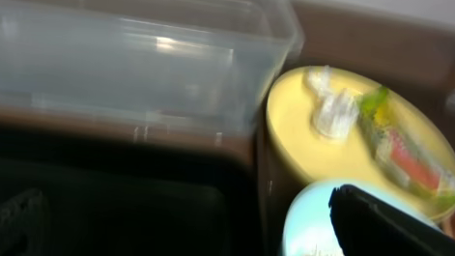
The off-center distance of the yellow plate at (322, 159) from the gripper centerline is 13 centimeters right.
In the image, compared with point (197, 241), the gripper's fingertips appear higher.
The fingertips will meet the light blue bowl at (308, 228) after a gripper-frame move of 9 centimeters right, 12 centimeters down and 9 centimeters forward.
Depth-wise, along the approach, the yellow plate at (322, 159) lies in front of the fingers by 17 centimeters.
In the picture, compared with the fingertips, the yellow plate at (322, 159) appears higher.
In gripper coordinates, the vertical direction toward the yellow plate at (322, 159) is down.
